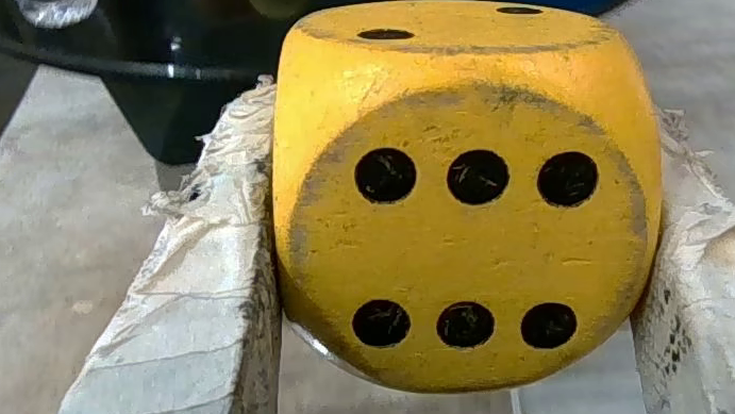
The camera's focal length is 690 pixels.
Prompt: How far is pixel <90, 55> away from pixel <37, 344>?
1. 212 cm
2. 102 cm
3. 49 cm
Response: 3

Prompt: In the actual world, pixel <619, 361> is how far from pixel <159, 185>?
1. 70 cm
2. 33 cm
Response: 1

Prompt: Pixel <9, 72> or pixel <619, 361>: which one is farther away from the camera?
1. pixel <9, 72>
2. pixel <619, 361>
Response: 1

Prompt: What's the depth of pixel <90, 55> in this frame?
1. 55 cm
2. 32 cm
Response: 1

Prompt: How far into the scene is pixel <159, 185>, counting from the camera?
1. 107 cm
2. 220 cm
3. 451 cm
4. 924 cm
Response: 1

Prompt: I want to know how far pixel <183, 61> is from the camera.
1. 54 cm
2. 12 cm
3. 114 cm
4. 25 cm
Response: 1

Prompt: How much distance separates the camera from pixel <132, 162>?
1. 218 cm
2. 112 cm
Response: 2

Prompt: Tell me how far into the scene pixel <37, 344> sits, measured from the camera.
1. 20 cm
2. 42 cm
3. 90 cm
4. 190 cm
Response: 3

